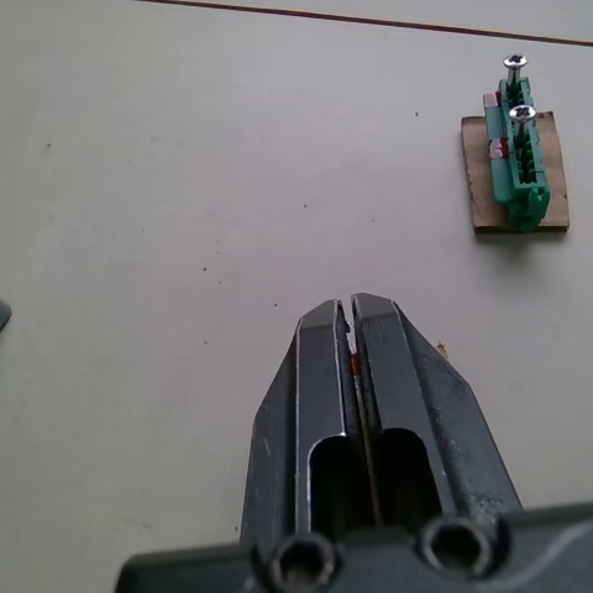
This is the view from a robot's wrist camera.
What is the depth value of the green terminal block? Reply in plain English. It's about 0.124m away.
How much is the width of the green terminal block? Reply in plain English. It's about 0.013m across.
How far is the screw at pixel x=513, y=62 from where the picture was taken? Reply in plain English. It's 0.135m away.
